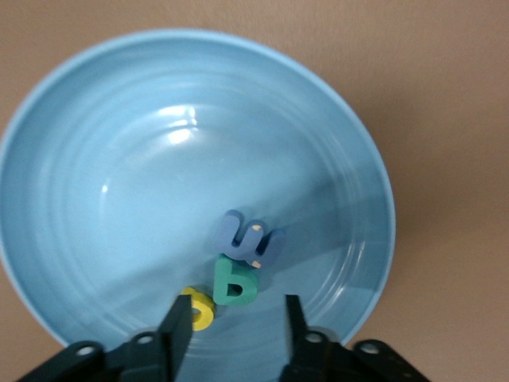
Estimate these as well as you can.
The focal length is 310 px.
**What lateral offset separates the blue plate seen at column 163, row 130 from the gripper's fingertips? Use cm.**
3.7 left

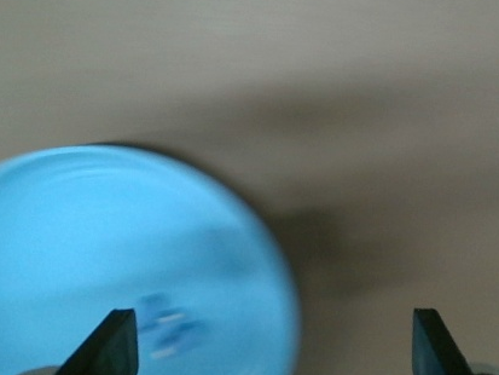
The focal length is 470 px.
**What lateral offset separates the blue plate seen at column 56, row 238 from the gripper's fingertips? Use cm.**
12.6 left

